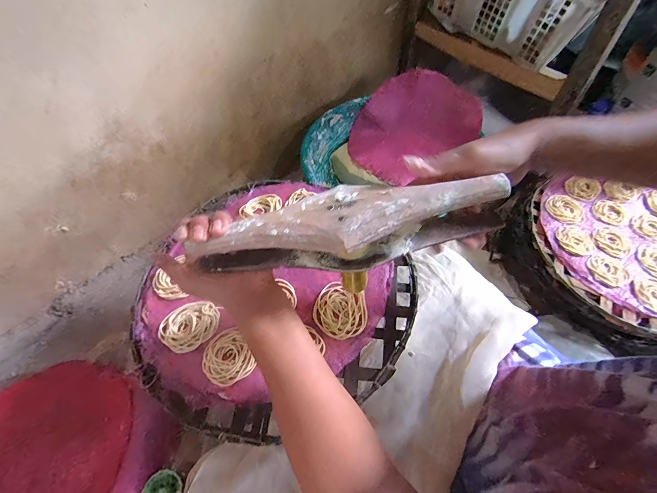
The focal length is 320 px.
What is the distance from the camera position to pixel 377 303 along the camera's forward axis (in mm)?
441

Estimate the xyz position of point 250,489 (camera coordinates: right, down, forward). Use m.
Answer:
(-0.101, 0.316, 0.424)

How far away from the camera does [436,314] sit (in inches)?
20.50

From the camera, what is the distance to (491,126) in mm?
1074

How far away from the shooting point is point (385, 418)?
0.423 m

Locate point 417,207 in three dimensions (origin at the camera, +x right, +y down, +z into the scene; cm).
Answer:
(7.9, -3.4, 27.8)

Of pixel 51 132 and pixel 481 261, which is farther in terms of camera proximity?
pixel 481 261

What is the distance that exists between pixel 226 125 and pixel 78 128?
10.95 inches

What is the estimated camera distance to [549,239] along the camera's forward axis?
63.7 centimetres

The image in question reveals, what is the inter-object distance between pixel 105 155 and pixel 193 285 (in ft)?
1.509

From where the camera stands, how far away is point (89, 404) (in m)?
0.645

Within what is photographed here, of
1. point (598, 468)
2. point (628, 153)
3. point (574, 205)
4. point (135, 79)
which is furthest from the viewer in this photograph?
point (574, 205)

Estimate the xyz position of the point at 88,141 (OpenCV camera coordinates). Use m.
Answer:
(-0.436, -0.192, 0.593)

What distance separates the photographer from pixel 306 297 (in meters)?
0.457

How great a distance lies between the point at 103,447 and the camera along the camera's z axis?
593 mm

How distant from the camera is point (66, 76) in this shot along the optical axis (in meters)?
0.524

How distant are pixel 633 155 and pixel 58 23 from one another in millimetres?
754

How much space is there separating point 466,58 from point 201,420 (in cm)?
99.5

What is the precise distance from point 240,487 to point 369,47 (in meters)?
1.038

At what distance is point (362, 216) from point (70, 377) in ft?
2.494

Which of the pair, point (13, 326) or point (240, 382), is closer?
point (240, 382)

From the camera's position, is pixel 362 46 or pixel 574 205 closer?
pixel 574 205

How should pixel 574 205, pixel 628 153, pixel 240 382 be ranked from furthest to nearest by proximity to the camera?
pixel 574 205 → pixel 240 382 → pixel 628 153
